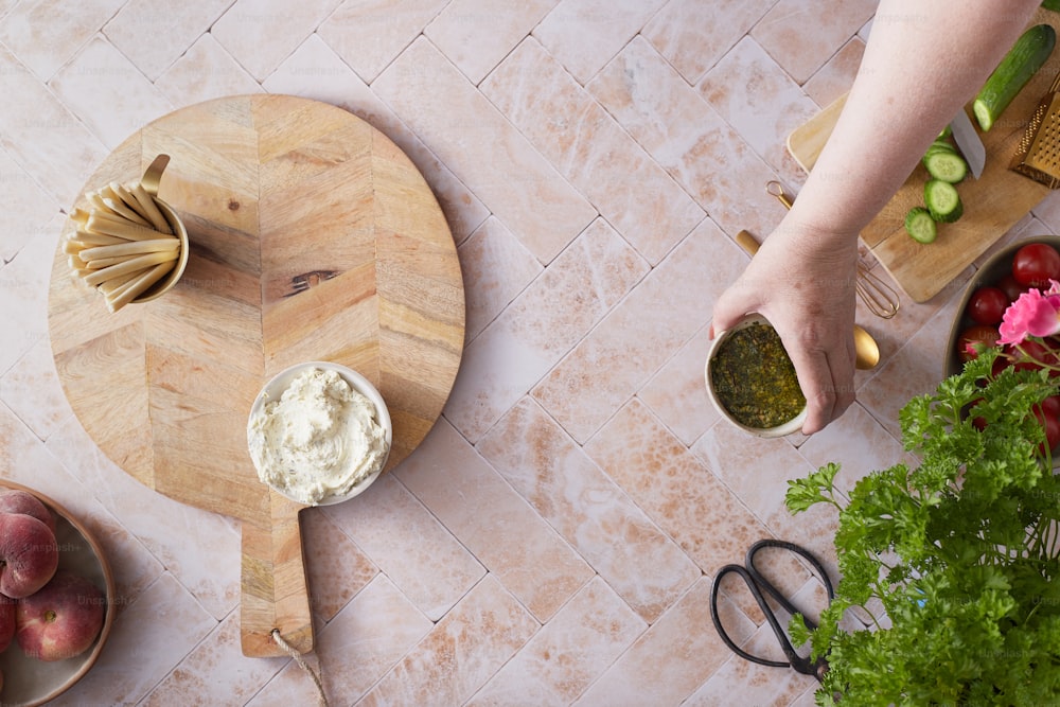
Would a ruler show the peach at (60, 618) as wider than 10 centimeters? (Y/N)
N
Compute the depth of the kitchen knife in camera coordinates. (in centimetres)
79.8 centimeters
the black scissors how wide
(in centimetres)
9.8 centimeters
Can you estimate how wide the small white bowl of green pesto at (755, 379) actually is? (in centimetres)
8.8 centimeters
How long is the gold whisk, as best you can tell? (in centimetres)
14.5 centimeters
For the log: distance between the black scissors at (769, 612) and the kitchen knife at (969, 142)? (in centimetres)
39.0 centimeters
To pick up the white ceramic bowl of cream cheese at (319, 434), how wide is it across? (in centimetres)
10.9 centimeters
